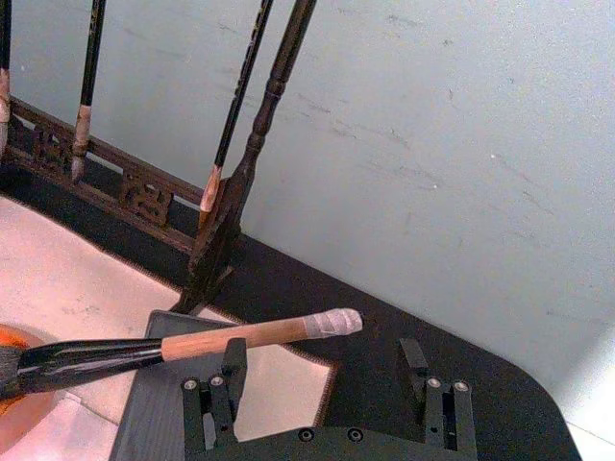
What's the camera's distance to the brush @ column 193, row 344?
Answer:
21.3 cm.
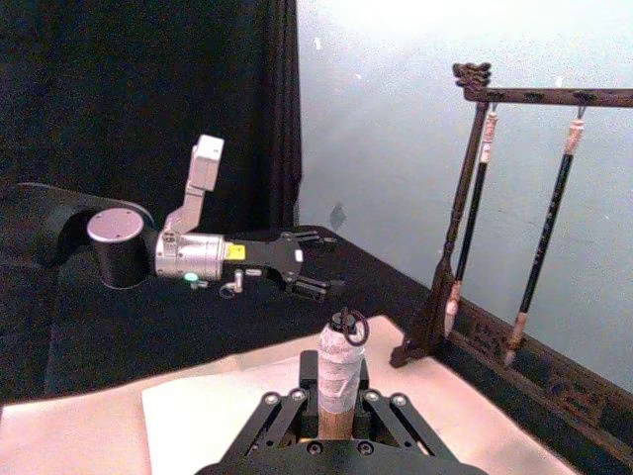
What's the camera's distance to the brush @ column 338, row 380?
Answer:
11.9 cm.
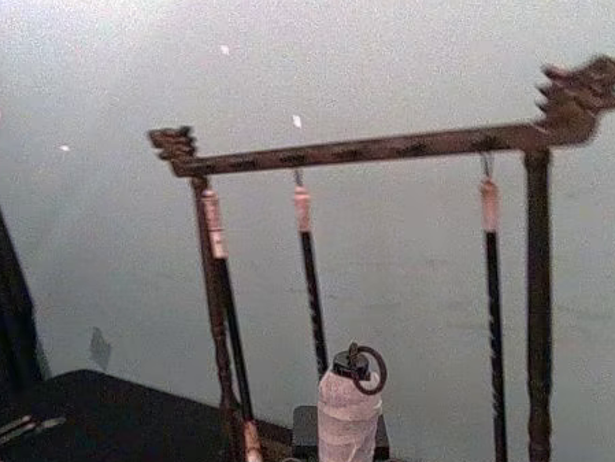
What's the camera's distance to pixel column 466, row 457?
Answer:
52.1 cm.
